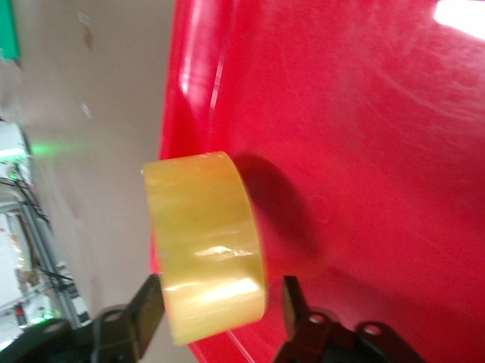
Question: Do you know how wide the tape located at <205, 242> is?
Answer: approx. 4.6 cm

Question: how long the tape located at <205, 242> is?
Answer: approx. 9.4 cm

